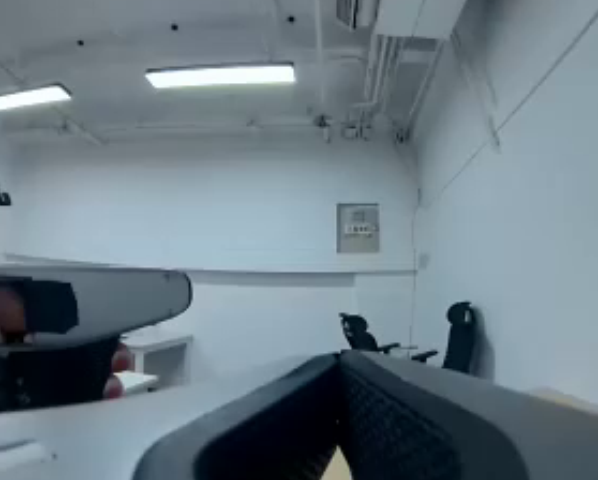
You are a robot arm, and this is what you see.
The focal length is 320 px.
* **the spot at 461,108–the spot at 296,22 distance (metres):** 1.51
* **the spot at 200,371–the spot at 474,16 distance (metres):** 4.13
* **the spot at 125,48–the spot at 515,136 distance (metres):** 3.31
